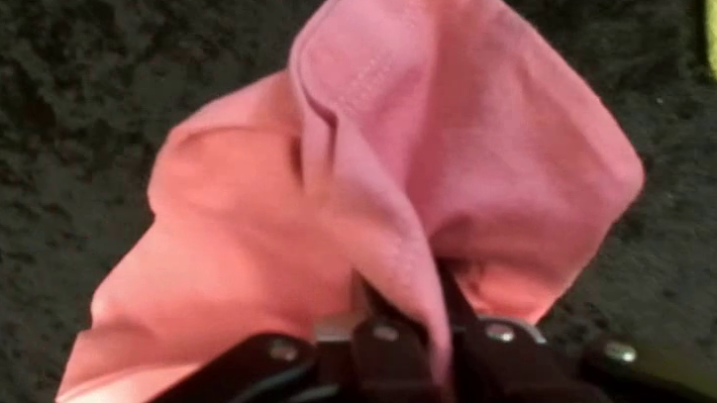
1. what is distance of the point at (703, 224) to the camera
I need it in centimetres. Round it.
about 29 cm
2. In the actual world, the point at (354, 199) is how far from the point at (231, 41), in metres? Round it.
about 0.13 m
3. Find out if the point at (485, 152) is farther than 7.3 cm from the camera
yes
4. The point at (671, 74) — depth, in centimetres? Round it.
about 27 cm
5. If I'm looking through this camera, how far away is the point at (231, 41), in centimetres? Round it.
about 26 cm
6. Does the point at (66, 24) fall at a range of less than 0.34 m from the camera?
yes
